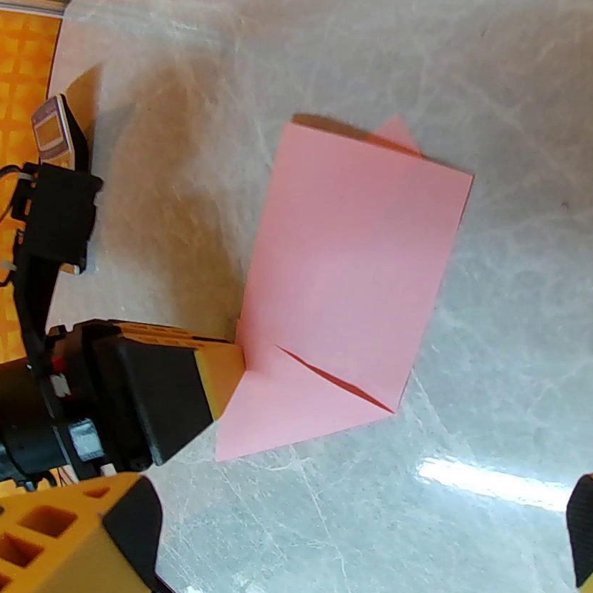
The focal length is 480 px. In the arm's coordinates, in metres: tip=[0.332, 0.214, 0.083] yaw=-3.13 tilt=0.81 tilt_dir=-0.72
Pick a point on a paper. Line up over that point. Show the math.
Paper: at (349, 279)
Spot straight below the gripper: (510, 404)
Gap right in the image: about -0.071 m
Gap up in the image: about 0.043 m
Image right, in the arm's axes = (cos(yaw), sin(yaw)) = (cos(-3.13), sin(-3.13)) = (-1.000, -0.012)
Image up, in the arm's axes = (-sin(yaw), cos(yaw)) = (0.012, -1.000)
Move = gap right * image right + gap up * image up = -0.071 * (-1.000, -0.012) + 0.043 * (0.012, -1.000) = (0.072, -0.042) m
Goal = tip + move = (0.332, 0.214) + (0.072, -0.042) = (0.404, 0.172) m
Distance to move = sqrt(0.072^2 + (-0.042)^2) = 0.083 m
Lined up before the move (within 0.02 m)? 0.083 >= 0.02, so no
